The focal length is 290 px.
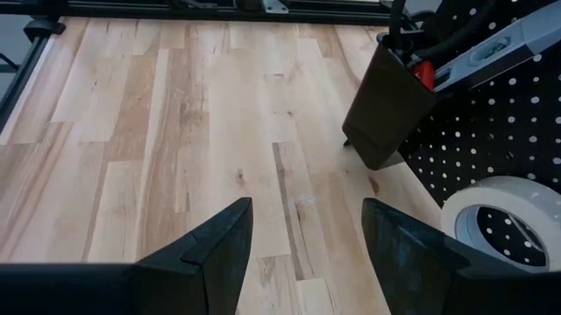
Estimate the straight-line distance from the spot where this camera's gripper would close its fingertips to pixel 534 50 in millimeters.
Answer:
224

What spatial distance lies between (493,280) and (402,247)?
1.10 inches

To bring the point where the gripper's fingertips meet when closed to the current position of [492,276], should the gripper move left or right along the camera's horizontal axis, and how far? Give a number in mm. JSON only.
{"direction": "right", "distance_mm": 28}

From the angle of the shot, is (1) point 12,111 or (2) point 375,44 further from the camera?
(2) point 375,44

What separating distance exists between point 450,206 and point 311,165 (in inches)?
7.09

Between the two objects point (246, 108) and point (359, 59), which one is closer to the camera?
point (246, 108)

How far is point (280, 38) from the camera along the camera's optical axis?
581 mm

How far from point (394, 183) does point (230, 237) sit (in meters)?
0.381

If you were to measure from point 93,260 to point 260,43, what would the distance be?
0.460 metres

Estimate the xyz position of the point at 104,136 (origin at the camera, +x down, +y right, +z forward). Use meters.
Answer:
(-0.033, -0.250, 0.396)

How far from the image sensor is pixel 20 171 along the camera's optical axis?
351mm

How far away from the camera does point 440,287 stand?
6.2 cm

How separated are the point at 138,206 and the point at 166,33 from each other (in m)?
0.366

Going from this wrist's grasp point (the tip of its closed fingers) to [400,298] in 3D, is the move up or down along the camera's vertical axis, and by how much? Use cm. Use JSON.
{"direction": "down", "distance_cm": 2.1}

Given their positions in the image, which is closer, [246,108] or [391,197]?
[391,197]

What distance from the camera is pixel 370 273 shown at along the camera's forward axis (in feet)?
1.091

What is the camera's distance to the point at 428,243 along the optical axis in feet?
0.226

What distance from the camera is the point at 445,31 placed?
289 millimetres

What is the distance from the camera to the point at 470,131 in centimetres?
29.0

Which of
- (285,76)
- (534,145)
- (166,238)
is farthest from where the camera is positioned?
(285,76)

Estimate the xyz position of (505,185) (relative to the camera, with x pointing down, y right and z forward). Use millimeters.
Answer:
(23, 203, 254)

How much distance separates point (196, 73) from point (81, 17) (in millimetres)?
274

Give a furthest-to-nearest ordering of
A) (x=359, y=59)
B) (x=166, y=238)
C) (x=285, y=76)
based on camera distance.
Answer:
(x=359, y=59)
(x=285, y=76)
(x=166, y=238)

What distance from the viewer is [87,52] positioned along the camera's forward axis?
488mm

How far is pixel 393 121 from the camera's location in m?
0.289

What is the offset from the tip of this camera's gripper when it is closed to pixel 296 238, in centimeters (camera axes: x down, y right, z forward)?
(7.8, 0.7, 23.7)

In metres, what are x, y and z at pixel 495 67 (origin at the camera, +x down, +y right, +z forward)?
(-0.075, 0.174, 0.228)
